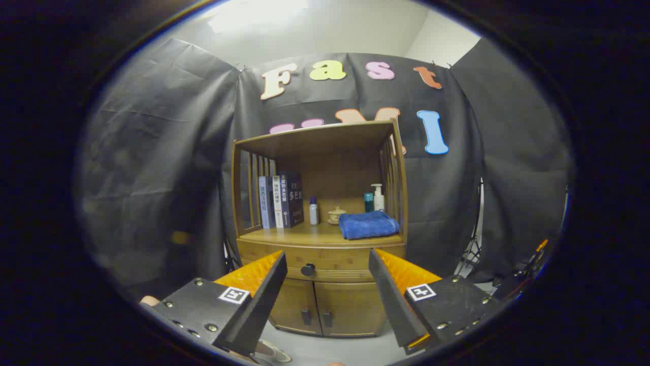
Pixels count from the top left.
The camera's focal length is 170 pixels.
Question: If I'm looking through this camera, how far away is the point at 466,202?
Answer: ~739mm

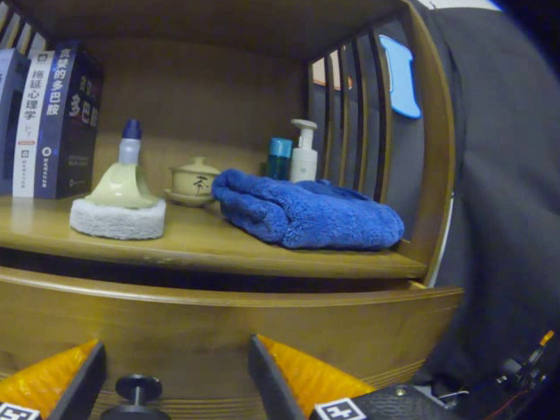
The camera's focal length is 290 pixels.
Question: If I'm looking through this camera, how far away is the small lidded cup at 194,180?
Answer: ~393mm

